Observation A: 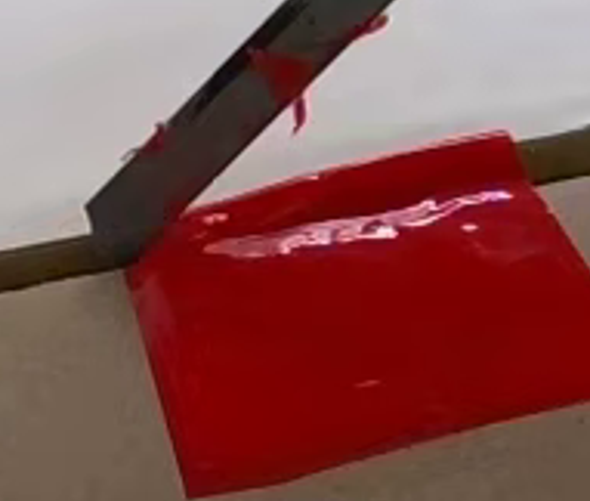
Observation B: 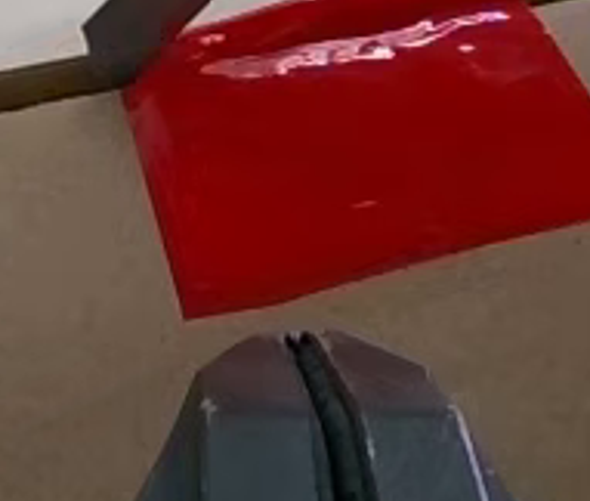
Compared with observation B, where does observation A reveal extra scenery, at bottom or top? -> top
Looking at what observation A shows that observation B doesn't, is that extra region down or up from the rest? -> up
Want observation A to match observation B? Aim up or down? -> down
